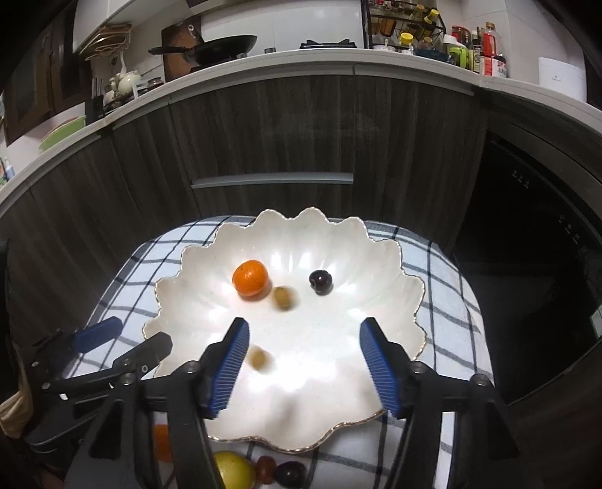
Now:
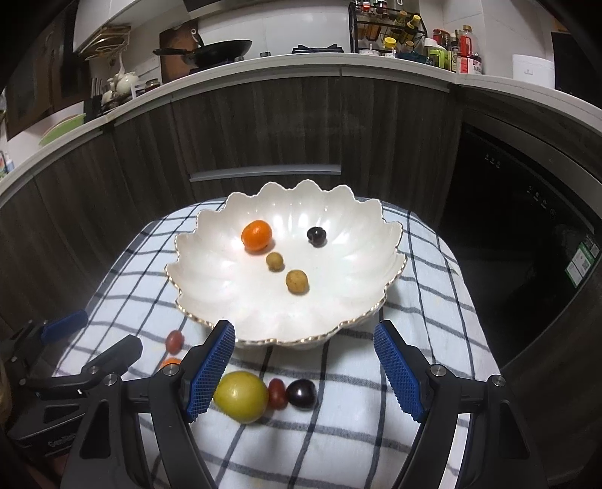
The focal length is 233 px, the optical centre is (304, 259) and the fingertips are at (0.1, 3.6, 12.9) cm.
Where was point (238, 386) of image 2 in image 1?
[225, 467]
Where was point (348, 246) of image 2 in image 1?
[358, 295]
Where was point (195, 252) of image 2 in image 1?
[180, 298]
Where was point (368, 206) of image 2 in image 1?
[383, 248]
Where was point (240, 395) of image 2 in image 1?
[227, 475]
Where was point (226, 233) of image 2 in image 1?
[217, 272]
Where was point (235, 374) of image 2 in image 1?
[222, 454]
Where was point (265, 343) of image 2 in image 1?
[248, 440]
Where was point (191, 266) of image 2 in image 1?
[175, 315]
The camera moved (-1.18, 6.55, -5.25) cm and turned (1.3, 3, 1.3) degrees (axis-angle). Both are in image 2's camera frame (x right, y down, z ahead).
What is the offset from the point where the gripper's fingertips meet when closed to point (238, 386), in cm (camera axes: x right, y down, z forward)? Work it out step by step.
In image 1: (225, 467)
Lens distortion: too large to triangulate
Depth by eye ≈ 15.8 cm
Right of the camera ≈ -5.2 cm
Down from the camera ≈ 10.0 cm
Offset = (right, down, depth) − fingertips = (-5.2, 10.0, 15.8) − (0.1, 3.6, 12.9) = (-5.3, 6.4, 2.9) cm
Is that point where the fingertips would close? no
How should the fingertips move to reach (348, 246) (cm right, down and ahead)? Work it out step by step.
In image 1: (358, 295)
Lens distortion: small
Without the rotation = (358, 295) rotated by (-1.3, -3, -1.3) degrees = (346, 299)
Shift in y = 299 − 246 = 53 px
Pixels from centre = 299 − 259 = 40 px
Depth = (focal length × move down − pixels from centre × move ahead) / shift = (233 × 6.55 − 40 × (-5.25)) / 53 = (1526.15 − (-210)) / 53 = 1736.15 / 53 = 32.8 cm
Right of the camera ≈ 6.4 cm
Down from the camera ≈ -1.9 cm
Offset = (right, down, depth) − fingertips = (6.4, -1.9, 32.8) − (0.1, 3.6, 12.9) = (6.3, -5.5, 19.9) cm
Is that point where the fingertips would close? no
